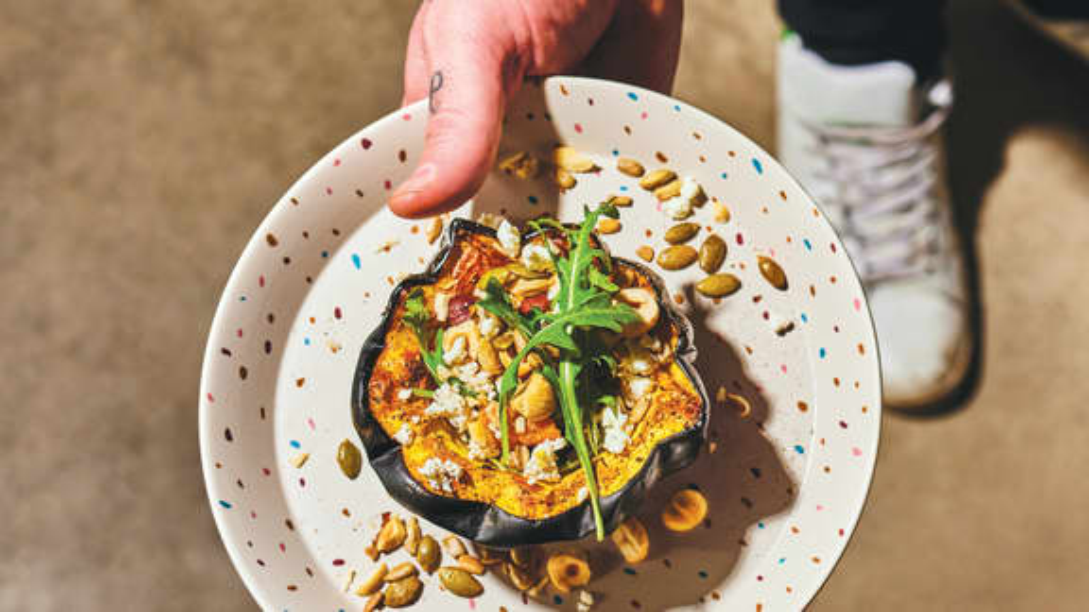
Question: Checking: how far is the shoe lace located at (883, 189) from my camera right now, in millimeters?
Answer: Depth: 727 mm.

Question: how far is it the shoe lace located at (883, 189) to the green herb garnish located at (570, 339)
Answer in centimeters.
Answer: Roughly 34.2 cm.

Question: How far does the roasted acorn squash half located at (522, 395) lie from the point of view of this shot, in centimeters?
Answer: It's 46.3 cm away.

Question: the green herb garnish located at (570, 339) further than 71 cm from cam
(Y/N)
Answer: N

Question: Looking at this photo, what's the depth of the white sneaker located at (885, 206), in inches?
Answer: Somewhere near 28.7 in.

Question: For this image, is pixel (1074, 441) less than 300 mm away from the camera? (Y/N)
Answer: N

